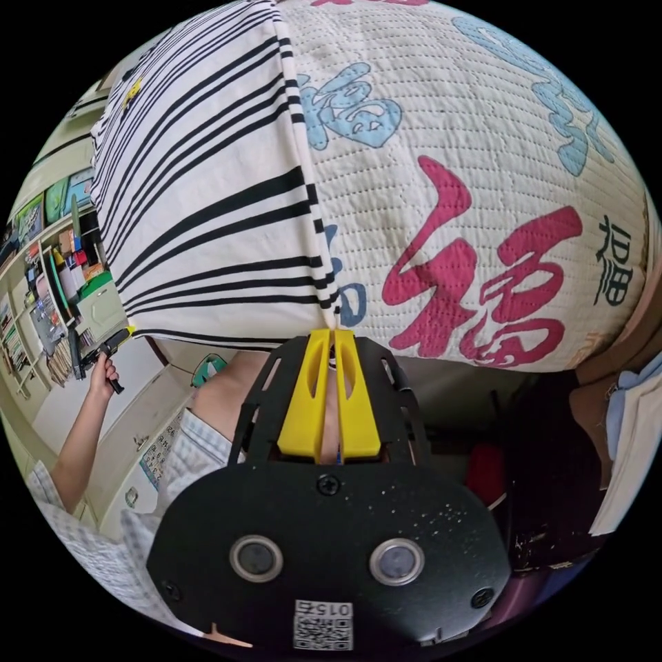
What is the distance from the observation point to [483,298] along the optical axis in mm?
113

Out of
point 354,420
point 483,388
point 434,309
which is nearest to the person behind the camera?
point 354,420

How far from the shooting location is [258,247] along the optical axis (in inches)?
5.58

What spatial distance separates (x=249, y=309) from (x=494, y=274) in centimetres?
21.1

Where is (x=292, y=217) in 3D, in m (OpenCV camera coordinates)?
(-0.028, -0.082, 0.120)

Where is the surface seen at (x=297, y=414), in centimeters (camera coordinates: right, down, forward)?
(-1.3, 3.1, 7.0)

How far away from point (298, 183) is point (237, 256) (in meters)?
0.081

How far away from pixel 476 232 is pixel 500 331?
0.082m

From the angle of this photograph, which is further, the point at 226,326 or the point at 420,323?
the point at 226,326

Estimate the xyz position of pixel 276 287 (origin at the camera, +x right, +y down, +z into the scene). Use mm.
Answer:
(-47, -40, 158)

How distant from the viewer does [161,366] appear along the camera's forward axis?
2.079 meters

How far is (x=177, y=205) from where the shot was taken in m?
0.125

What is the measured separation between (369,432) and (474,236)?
0.129 m

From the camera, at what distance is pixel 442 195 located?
8.8cm

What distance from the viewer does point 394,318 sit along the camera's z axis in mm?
151

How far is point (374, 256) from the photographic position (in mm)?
125

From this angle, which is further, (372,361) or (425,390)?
(425,390)

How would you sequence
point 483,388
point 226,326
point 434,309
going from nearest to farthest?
point 434,309 → point 226,326 → point 483,388

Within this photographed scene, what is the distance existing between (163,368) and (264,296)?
304.3 cm

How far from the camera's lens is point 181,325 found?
23.2 centimetres

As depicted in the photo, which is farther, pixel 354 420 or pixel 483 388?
pixel 483 388

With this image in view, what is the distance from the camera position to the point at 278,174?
4.07 inches

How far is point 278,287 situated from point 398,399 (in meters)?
0.129
